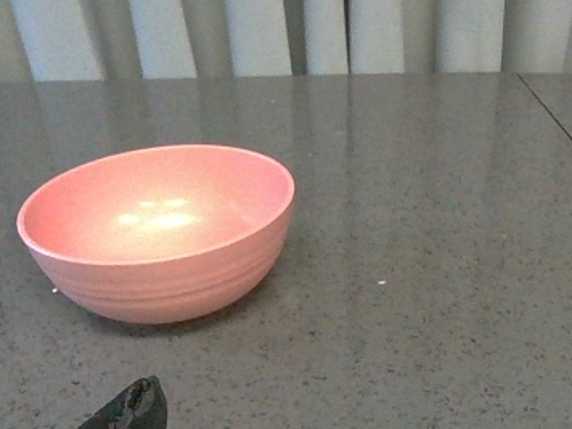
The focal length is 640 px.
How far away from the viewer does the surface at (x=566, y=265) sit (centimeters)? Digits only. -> 34.7
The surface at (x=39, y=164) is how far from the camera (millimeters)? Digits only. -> 537
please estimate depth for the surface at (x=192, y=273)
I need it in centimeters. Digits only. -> 28.4
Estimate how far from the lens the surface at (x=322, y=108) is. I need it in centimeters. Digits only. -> 62.2
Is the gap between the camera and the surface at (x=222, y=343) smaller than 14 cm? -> no
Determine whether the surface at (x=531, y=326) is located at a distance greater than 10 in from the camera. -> yes
